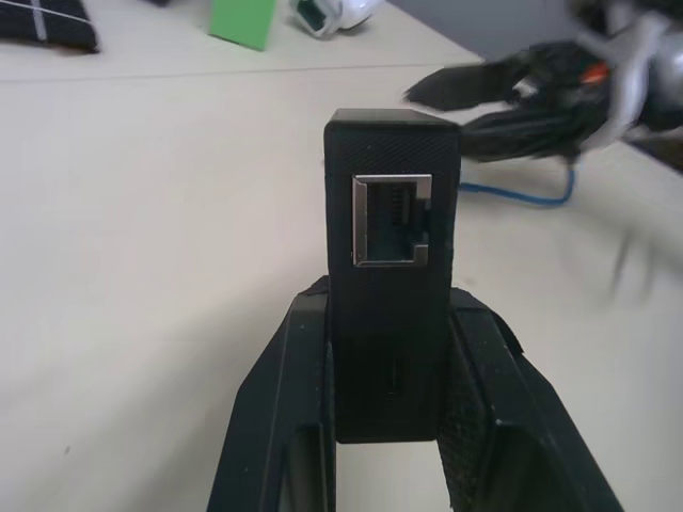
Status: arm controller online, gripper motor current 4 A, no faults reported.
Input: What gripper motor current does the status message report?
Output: 4 A
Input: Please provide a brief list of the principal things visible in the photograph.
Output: Black gripper fingers, black block with a port, second robotic gripper, blue cable, green object, white surface
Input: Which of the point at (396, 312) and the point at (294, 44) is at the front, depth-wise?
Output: the point at (396, 312)
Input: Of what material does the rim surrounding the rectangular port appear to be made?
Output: Silver-coloured metal
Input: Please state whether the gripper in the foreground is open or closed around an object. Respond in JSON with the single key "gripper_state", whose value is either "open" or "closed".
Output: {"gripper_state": "closed"}
